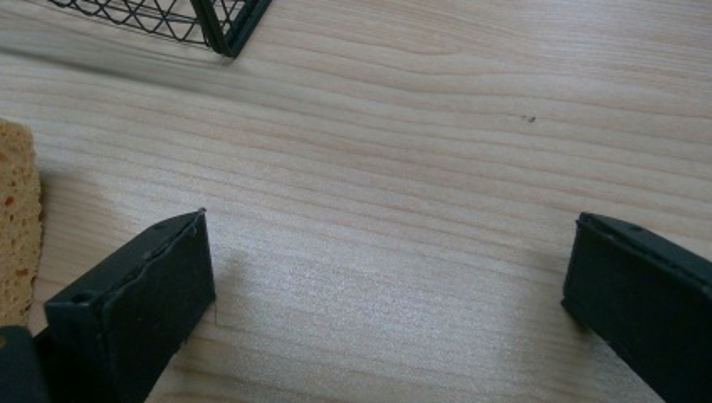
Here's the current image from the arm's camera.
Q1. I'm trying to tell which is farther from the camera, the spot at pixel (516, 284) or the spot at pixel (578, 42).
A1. spot at pixel (578, 42)

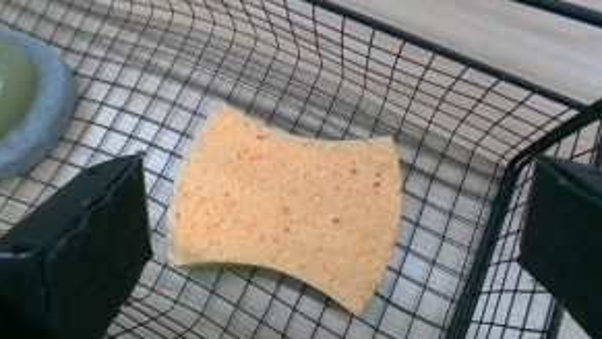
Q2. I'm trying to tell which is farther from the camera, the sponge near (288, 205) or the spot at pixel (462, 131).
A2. spot at pixel (462, 131)

